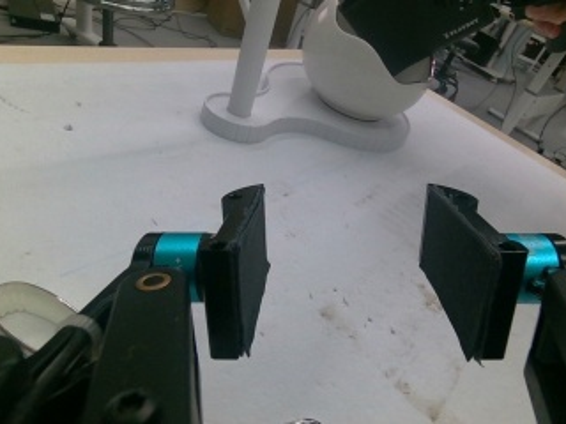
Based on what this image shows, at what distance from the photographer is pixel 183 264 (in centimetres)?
8.3

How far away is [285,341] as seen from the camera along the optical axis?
0.609 ft

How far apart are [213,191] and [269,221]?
4.3 cm

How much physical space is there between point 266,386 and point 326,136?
24.8 centimetres

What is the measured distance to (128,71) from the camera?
35.1 cm

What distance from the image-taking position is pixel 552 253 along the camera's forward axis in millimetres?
75

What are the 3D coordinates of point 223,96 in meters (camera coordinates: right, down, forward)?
(-0.051, -0.101, 0.341)

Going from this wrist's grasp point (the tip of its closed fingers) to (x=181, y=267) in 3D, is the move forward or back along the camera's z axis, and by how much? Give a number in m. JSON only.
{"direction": "back", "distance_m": 0.030}

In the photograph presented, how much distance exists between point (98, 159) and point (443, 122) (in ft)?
1.434

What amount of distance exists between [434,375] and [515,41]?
428.4 cm

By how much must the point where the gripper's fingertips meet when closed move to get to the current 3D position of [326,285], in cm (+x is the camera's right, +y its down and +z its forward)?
(0.7, 3.5, 10.8)

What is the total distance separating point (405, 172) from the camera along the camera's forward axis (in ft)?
1.190

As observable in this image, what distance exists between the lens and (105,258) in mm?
193

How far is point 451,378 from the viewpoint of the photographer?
19.5cm

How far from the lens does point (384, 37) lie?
0.316 m

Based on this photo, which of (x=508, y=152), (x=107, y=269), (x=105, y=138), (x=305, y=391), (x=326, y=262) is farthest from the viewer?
(x=508, y=152)

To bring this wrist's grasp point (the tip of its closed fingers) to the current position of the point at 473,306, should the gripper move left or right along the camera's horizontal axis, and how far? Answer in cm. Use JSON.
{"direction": "right", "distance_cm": 2.3}

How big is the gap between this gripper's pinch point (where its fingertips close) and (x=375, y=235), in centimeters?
16.6

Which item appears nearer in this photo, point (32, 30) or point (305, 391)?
point (305, 391)

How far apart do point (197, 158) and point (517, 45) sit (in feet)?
13.911

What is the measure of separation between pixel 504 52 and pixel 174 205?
169.09 inches

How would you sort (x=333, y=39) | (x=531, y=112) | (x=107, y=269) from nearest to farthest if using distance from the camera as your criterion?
(x=107, y=269) → (x=333, y=39) → (x=531, y=112)

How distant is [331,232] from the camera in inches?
10.19

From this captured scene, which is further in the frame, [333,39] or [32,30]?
[32,30]

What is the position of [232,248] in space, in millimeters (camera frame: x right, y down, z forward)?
(-10, 7, 80)

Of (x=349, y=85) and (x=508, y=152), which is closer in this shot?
(x=349, y=85)

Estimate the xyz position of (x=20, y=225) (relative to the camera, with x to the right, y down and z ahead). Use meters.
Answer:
(-0.127, 0.006, 0.195)
